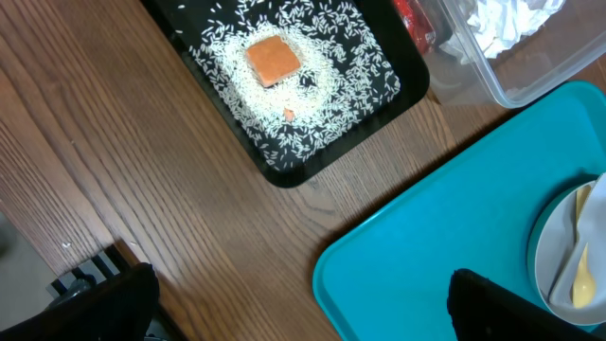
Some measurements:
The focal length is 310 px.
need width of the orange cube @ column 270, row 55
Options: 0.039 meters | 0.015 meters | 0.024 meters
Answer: 0.039 meters
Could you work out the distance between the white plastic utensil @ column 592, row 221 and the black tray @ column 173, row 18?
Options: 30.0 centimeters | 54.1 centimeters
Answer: 54.1 centimeters
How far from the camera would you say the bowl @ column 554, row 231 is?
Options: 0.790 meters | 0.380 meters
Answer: 0.380 meters
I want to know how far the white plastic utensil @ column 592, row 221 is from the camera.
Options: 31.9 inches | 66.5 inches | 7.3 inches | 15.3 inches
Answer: 15.3 inches
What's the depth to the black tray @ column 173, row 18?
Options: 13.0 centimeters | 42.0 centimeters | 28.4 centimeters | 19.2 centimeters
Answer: 28.4 centimeters
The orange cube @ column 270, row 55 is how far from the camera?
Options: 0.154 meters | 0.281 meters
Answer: 0.281 meters
